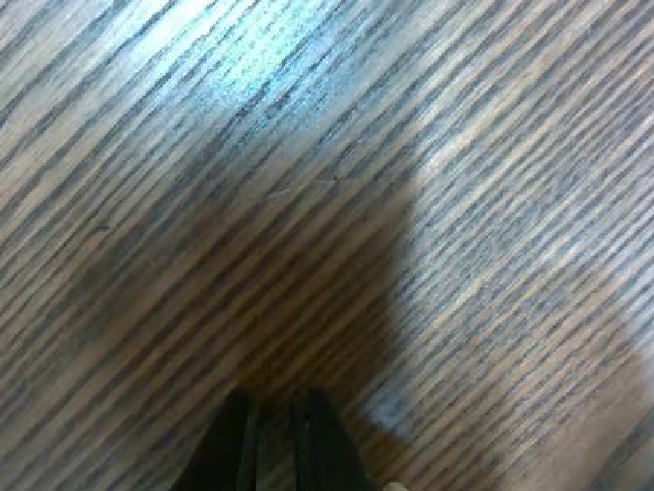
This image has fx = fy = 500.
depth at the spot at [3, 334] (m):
0.086
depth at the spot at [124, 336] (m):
0.090
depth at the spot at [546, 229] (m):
0.099
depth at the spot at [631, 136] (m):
0.098
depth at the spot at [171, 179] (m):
0.087
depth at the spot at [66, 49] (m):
0.080
